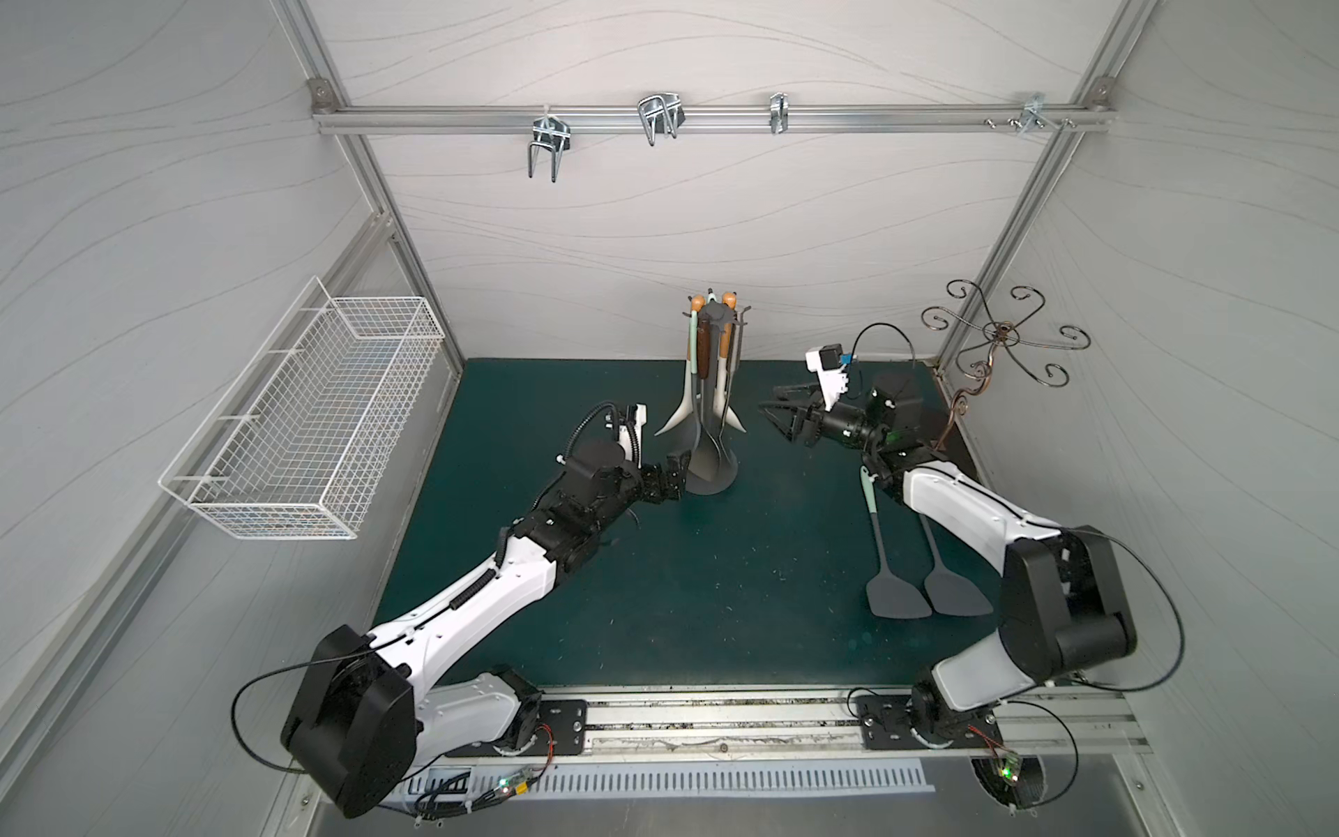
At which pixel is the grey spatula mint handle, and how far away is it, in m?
(889, 597), 0.852 m
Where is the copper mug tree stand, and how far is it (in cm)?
(985, 349), 86.2 cm
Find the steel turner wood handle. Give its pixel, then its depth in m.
(709, 315), 0.737 m
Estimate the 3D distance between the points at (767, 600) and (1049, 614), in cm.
48.2
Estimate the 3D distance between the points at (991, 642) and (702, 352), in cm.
49.7
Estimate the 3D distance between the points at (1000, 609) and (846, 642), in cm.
38.7
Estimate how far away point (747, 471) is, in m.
1.040
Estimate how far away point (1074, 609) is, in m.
0.474
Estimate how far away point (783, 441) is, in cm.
76.8
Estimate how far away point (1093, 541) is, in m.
0.470
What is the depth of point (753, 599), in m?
0.878
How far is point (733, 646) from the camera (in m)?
0.831
